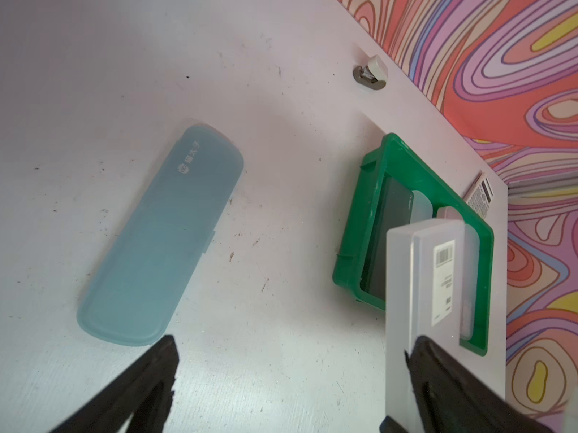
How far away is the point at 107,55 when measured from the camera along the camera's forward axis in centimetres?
25.0

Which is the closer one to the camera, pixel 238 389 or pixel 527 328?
pixel 238 389

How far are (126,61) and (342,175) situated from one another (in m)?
0.311

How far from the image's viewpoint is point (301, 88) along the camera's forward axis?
1.231 feet

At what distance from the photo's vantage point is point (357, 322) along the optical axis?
0.384 m

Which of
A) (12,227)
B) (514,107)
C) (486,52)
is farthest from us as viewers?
(514,107)

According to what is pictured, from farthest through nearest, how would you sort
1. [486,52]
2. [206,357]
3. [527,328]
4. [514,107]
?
1. [527,328]
2. [514,107]
3. [486,52]
4. [206,357]

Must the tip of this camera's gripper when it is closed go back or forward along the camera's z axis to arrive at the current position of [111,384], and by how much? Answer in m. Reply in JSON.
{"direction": "back", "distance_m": 0.024}

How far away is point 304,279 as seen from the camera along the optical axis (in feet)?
1.124

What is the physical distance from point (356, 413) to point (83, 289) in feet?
1.259

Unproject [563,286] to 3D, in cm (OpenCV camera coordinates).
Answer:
(72.5, 17.2, 62.7)

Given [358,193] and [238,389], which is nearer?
[238,389]

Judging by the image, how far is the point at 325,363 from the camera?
34.5 centimetres

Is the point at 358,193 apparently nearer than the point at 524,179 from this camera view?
Yes

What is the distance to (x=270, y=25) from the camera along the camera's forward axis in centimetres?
35.7

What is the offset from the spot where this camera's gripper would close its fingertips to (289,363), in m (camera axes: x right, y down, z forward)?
(-0.001, 0.130, 0.221)

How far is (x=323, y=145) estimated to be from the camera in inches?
15.17

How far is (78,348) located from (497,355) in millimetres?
847

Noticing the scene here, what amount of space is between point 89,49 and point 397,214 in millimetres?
452

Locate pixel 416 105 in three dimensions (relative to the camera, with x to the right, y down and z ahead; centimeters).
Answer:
(28.9, -23.4, 53.9)

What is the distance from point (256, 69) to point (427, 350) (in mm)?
360

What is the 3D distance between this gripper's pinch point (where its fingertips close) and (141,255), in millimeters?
199

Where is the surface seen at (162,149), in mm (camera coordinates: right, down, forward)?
(-139, -70, 268)

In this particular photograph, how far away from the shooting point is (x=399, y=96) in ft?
1.665

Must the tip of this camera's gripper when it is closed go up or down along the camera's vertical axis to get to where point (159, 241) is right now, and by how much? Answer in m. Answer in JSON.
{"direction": "up", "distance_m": 0.026}

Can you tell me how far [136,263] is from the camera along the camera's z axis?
0.231 meters

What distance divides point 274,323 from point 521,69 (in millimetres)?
671
